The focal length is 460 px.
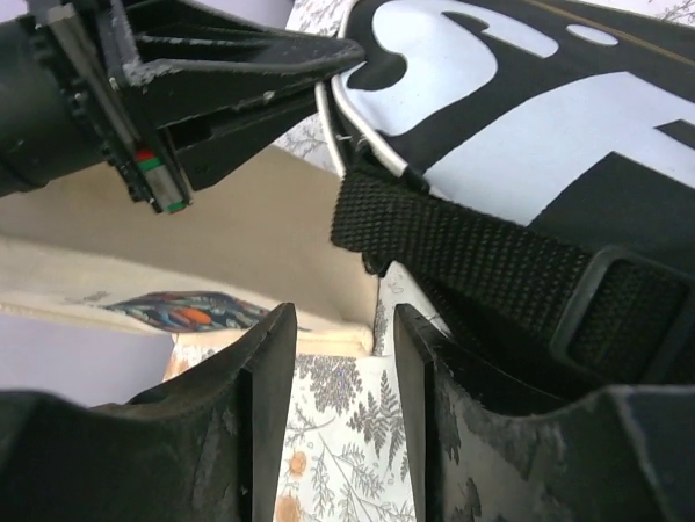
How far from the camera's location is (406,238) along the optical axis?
0.109 metres

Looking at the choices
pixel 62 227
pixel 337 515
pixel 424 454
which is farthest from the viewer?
pixel 337 515

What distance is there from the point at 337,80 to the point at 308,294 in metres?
0.188

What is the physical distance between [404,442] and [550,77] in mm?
254

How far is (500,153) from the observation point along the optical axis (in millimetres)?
117

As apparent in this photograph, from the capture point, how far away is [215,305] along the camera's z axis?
0.398m

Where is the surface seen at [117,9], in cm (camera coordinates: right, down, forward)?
(-8.1, -8.9, 15.8)

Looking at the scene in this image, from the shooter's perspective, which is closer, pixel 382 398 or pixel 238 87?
pixel 238 87

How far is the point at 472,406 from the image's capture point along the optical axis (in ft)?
0.226

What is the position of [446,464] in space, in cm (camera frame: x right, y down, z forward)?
(1.7, 3.5, 7.7)

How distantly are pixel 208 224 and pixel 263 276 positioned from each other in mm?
49

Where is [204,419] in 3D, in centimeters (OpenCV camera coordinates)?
(-1.9, 2.2, 6.2)

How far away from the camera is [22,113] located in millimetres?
154

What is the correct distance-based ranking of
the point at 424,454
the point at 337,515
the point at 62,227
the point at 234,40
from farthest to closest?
1. the point at 337,515
2. the point at 62,227
3. the point at 234,40
4. the point at 424,454

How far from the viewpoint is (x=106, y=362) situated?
23.48 inches

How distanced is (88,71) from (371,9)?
10.8cm

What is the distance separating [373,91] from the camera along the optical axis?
0.485 ft

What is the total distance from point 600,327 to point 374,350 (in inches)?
10.78

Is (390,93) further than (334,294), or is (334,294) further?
(334,294)

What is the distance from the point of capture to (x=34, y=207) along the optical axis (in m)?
0.219

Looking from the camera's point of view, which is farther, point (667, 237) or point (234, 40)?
point (234, 40)

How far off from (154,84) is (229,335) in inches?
14.85

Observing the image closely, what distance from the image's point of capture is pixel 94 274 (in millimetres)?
249
